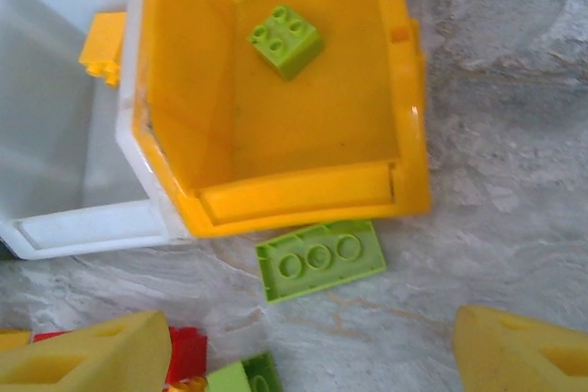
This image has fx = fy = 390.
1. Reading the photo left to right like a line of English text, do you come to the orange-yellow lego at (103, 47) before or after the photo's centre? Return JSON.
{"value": "before"}
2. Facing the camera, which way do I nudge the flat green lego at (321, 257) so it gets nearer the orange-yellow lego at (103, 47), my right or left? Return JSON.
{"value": "right"}
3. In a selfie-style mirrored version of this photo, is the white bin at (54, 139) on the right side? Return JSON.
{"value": "yes"}
